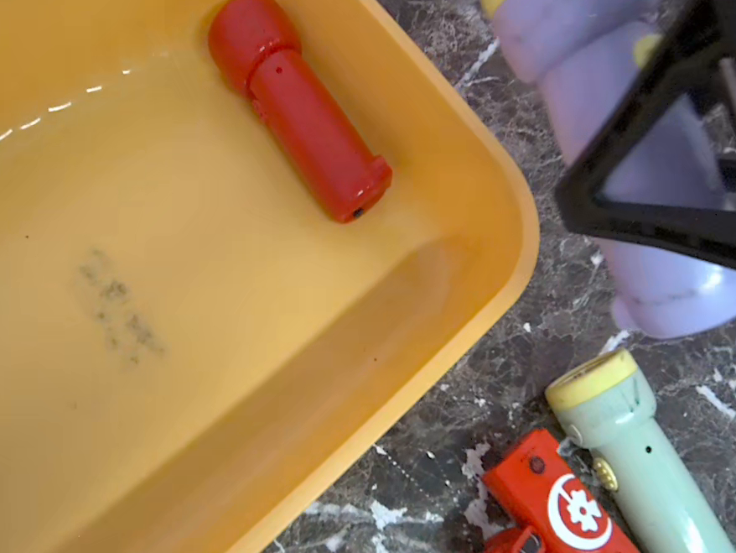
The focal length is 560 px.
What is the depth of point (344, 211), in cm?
29.2
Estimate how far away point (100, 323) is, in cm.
27.2
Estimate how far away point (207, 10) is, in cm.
31.9
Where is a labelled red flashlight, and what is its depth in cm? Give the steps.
Pixel: (256, 46)
Opposite edges: (226, 3), (366, 210)
Size in pixels = √((366 - 226)² + (210 - 3)²) = 250 px
Physical size ≈ 12.8 cm
Distance = focal length × physical size / size in pixels = 560 × 12.8 / 250 = 28.7 cm
